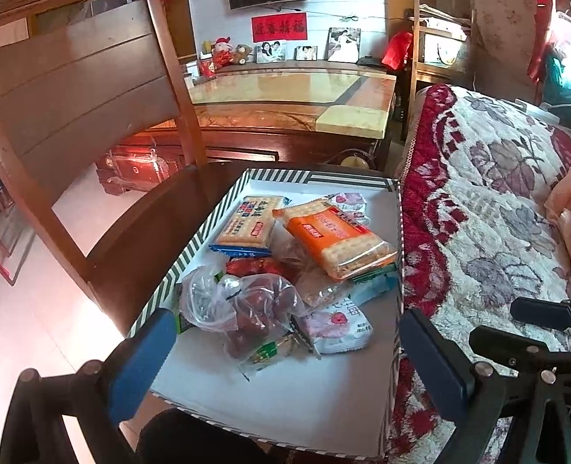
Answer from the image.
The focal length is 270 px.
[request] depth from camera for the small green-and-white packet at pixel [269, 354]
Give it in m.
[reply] 0.195 m
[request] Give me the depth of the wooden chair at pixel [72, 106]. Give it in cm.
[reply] 26.2 cm
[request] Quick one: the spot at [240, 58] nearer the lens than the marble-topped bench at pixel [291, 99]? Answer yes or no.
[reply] no
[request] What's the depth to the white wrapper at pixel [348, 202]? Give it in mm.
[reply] 330 mm
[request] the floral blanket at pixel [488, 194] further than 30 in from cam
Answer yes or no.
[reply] no
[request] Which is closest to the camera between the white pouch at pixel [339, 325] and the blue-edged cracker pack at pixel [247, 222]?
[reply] the white pouch
